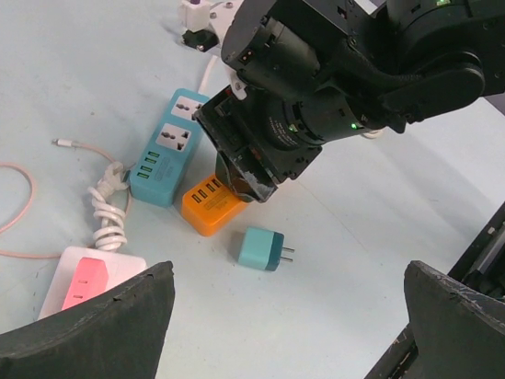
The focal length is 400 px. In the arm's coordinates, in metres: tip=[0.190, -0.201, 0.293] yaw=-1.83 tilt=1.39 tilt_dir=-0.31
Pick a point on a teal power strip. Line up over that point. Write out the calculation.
Teal power strip: at (158, 170)
Going straight down, the gripper lands at: (218, 378)
Gap right in the picture ≈ -0.090 m
Gap up in the picture ≈ 0.213 m
Picture right, in the arm's axes = (cos(yaw), sin(yaw)) = (cos(-1.83), sin(-1.83)) = (-0.256, -0.967)
Picture up, in the arm's axes = (-sin(yaw), cos(yaw)) = (0.967, -0.256)
Move = gap right × picture right + gap up × picture up = -0.090 × (-0.256, -0.967) + 0.213 × (0.967, -0.256) = (0.229, 0.033) m
New position = tip + move = (0.190, -0.201) + (0.229, 0.033) = (0.419, -0.168) m
Distance to move = √(0.229² + 0.033²) = 0.231 m
Lined up before the move (within 0.02 m)? 0.231 ≥ 0.02, so no
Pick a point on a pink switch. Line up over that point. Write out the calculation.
Pink switch: at (90, 275)
Going straight down, the gripper lands at: (218, 378)
Gap right in the picture ≈ -0.118 m
Gap up in the picture ≈ 0.063 m
Picture right, in the arm's axes = (cos(yaw), sin(yaw)) = (cos(-1.83), sin(-1.83)) = (-0.256, -0.967)
Picture up, in the arm's axes = (-sin(yaw), cos(yaw)) = (0.967, -0.256)
Move = gap right × picture right + gap up × picture up = -0.118 × (-0.256, -0.967) + 0.063 × (0.967, -0.256) = (0.091, 0.098) m
New position = tip + move = (0.190, -0.201) + (0.091, 0.098) = (0.281, -0.103) m
Distance to move = √(0.091² + 0.098²) = 0.134 m
Lined up before the move (within 0.02 m)? 0.134 ≥ 0.02, so no
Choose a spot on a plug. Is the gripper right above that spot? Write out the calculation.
Plug: at (261, 257)
Going straight down, the gripper lands at: (218, 378)
Gap right in the picture ≈ 0.033 m
Gap up in the picture ≈ 0.124 m
Picture right, in the arm's axes = (cos(yaw), sin(yaw)) = (cos(-1.83), sin(-1.83)) = (-0.256, -0.967)
Picture up, in the arm's axes = (-sin(yaw), cos(yaw)) = (0.967, -0.256)
Move = gap right × picture right + gap up × picture up = 0.033 × (-0.256, -0.967) + 0.124 × (0.967, -0.256) = (0.111, -0.064) m
New position = tip + move = (0.190, -0.201) + (0.111, -0.064) = (0.301, -0.265) m
Distance to move = √(0.111² + (-0.064)²) = 0.128 m
Lined up (within 0.02 m)? 0.128 ≥ 0.02, so no
